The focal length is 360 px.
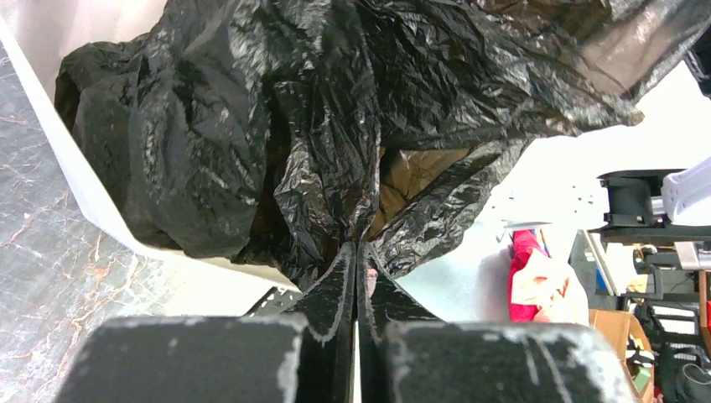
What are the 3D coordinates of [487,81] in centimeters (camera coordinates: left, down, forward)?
(-5.4, -5.2, 15.4)

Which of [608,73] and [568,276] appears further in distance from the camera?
[568,276]

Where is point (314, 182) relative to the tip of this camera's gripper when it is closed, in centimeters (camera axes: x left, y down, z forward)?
(1.7, -2.7, 0.1)

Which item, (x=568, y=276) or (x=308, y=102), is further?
(x=568, y=276)

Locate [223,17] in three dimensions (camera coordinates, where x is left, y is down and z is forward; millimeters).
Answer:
(52, -69, 134)

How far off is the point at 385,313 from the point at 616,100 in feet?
0.47

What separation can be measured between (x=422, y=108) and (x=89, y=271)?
0.35 meters

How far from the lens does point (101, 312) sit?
34.3 centimetres

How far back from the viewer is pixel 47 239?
1.069ft

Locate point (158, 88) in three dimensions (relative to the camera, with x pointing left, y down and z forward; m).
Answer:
(0.083, -0.046, 0.147)

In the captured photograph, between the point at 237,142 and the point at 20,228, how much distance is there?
0.31 m

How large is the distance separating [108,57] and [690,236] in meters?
0.60

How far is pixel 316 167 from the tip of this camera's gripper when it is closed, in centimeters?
3.7

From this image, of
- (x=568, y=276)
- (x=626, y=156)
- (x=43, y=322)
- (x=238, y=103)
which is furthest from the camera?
(x=568, y=276)

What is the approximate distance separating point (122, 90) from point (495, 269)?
0.80 metres

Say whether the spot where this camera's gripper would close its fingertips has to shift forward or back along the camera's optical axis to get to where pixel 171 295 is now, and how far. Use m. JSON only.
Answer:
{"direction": "forward", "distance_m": 0.235}

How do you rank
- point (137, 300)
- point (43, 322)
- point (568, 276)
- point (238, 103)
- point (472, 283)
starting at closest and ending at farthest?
point (238, 103) < point (43, 322) < point (137, 300) < point (472, 283) < point (568, 276)

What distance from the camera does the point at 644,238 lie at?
1.526 feet

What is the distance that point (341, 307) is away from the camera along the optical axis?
0.08 meters

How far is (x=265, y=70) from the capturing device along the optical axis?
5.57 inches

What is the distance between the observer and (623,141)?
2.084 feet

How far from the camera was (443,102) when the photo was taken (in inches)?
6.38

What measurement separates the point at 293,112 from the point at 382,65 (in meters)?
0.05

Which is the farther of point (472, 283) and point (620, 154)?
point (472, 283)

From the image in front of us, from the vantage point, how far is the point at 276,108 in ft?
0.48

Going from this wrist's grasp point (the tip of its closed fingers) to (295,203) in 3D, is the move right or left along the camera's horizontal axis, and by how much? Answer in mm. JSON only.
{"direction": "left", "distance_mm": 25}

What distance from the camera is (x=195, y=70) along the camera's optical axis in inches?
5.59
